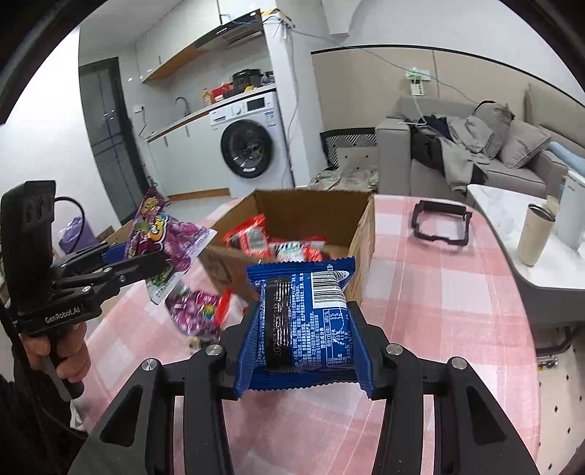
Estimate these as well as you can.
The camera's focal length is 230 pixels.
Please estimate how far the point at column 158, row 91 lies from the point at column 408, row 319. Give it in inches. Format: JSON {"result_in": 153.2}
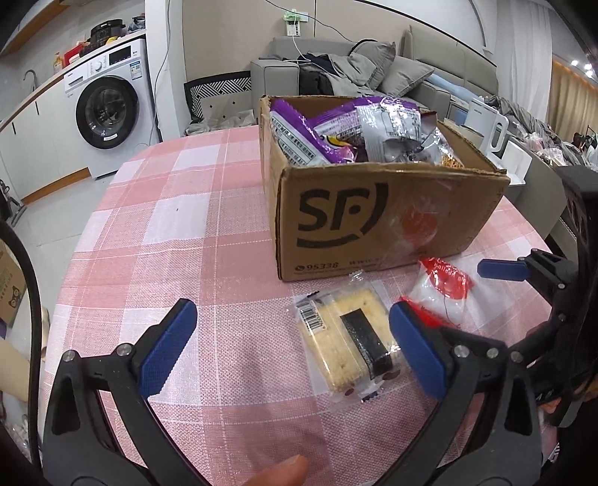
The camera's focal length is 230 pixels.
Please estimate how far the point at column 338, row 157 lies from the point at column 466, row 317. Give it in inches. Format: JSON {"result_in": 8.8}
